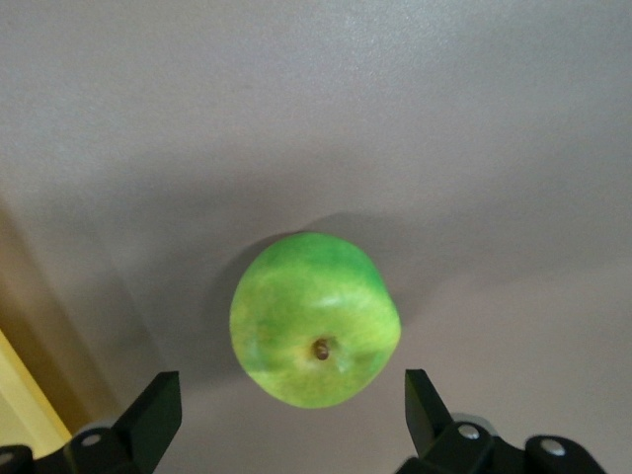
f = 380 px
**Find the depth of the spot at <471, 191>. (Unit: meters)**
around 0.210m

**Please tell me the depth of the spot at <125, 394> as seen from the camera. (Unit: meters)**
around 0.246m

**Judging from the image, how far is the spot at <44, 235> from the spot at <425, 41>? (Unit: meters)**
around 0.225m

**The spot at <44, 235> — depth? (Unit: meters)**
around 0.209m

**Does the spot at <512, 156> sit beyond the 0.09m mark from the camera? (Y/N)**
Y

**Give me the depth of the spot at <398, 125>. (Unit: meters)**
around 0.197m

